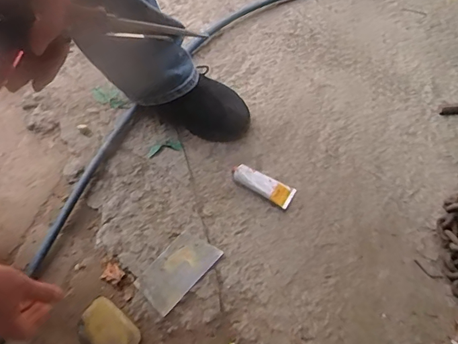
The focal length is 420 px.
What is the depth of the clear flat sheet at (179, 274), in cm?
65.6
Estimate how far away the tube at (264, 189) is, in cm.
69.9
